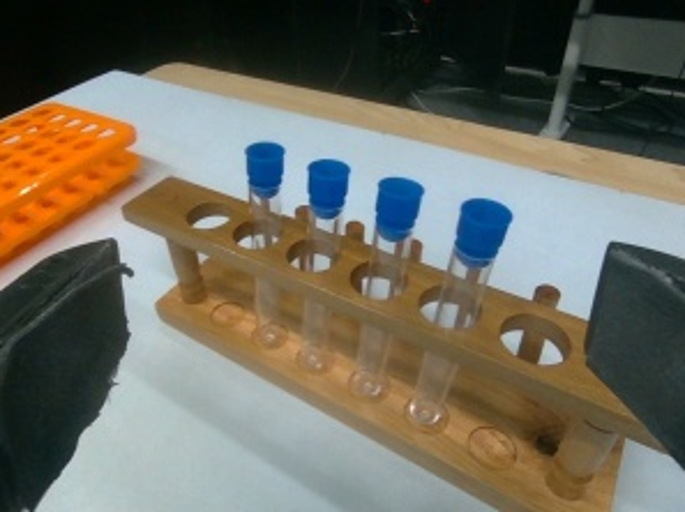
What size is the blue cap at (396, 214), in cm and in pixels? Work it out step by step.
Actual size ≈ 2.2 cm
Opposite edges: (393, 241), (402, 179)
Size in pixels = √((402 - 393)² + (241 - 179)²) = 63 px
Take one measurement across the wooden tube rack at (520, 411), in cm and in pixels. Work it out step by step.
Actual size ≈ 24.8 cm
Opposite edges: (147, 190), (621, 453)
Size in pixels = √((621 - 147)² + (453 - 190)²) = 542 px
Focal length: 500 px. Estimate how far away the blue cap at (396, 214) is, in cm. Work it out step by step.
Distance = focal length · actual size / size in pixels = 500 · 2.2 / 63 = 17.5 cm
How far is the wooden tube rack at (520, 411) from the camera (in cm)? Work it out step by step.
Distance = focal length · actual size / size in pixels = 500 · 24.8 / 542 = 22.9 cm
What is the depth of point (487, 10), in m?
1.647
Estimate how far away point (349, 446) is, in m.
0.233
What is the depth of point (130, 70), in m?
1.485
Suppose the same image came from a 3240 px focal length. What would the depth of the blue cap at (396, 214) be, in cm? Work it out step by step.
Distance = focal length · actual size / size in pixels = 3240 · 2.2 / 63 = 113.1 cm
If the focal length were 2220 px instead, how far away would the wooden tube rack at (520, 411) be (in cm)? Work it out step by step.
Distance = focal length · actual size / size in pixels = 2220 · 24.8 / 542 = 101.6 cm
